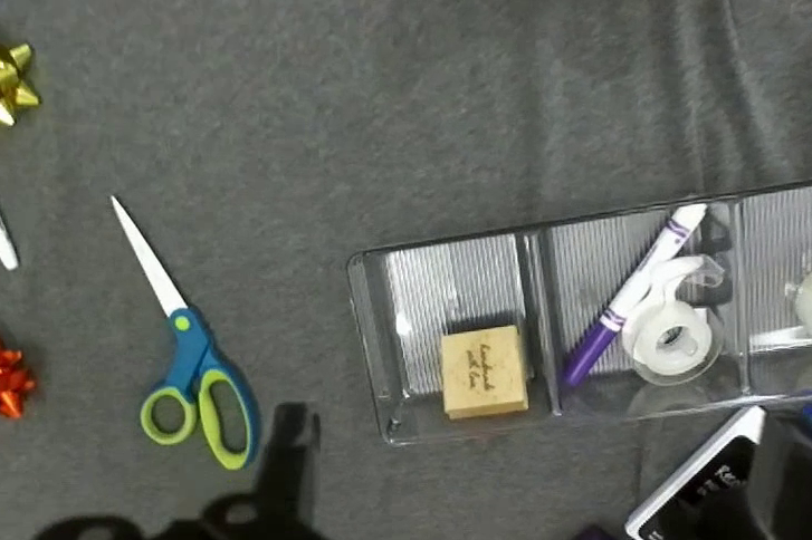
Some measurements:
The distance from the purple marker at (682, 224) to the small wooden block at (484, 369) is 15 cm.
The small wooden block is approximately 5 cm in width.
